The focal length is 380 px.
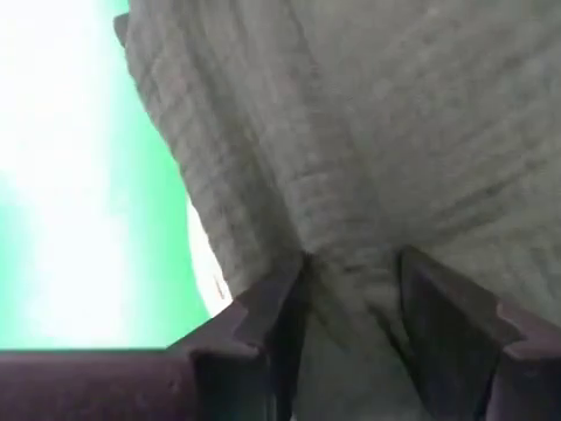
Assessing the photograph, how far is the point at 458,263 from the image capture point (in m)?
0.096

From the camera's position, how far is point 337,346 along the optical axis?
96mm

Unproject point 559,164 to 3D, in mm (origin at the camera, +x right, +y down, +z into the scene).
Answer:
(72, -12, 91)

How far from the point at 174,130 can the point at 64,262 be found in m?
0.091

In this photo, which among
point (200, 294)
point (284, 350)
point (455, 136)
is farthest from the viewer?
point (200, 294)

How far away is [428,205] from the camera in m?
0.098

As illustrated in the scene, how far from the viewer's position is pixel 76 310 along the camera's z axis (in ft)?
0.533

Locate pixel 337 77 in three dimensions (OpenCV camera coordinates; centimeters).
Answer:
(1.6, -3.6, 10.2)

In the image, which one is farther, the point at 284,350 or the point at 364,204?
the point at 364,204

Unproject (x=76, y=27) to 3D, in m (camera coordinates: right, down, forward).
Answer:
(-0.086, -0.078, 0.169)

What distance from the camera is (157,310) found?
5.98 inches

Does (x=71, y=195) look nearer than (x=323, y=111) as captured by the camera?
No

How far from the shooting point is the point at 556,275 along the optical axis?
93 millimetres

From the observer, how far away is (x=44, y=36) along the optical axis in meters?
0.173

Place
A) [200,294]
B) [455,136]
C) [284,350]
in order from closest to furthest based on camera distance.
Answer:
[284,350] < [455,136] < [200,294]

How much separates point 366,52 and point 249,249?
0.203 feet

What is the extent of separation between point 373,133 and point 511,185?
0.038m

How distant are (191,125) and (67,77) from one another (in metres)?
0.093

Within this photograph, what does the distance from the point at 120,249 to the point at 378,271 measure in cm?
10.7

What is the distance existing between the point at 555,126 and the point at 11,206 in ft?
0.675

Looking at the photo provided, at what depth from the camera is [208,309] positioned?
14.5 centimetres

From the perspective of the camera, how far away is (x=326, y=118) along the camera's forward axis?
0.331 ft

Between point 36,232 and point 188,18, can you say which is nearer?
point 188,18
